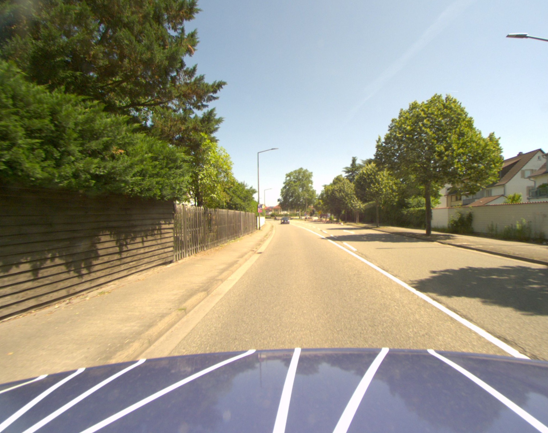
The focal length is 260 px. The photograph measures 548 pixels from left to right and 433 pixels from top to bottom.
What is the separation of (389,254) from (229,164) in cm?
821

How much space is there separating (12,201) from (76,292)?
188 cm

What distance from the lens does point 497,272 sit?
286 inches

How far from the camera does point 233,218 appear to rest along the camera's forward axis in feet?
54.4

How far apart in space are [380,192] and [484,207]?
18471mm

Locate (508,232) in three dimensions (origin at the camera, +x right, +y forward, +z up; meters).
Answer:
(12.93, 13.00, -0.86)

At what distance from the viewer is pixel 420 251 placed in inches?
471

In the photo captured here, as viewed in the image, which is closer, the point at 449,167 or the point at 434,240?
the point at 449,167

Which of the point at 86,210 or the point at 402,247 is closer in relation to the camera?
the point at 86,210

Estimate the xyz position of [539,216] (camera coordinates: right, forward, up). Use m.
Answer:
(12.56, 11.03, 0.02)

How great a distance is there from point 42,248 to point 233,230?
474 inches

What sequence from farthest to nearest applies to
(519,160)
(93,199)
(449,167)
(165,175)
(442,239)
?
(519,160), (442,239), (449,167), (165,175), (93,199)

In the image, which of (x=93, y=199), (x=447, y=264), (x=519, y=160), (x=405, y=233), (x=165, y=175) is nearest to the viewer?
(x=93, y=199)

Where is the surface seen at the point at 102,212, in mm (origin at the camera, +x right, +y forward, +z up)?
(-3449, 5650, 68)

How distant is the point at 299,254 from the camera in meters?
12.2

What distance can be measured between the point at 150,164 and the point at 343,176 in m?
60.5

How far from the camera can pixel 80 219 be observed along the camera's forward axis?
16.9 feet

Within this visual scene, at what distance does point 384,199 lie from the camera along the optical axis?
2540 centimetres

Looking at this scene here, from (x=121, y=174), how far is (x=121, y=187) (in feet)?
1.80

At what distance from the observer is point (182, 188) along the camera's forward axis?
7.80 m

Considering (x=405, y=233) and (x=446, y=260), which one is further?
(x=405, y=233)

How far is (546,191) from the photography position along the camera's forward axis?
26.5 m

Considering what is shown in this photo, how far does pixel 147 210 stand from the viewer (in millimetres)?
7133
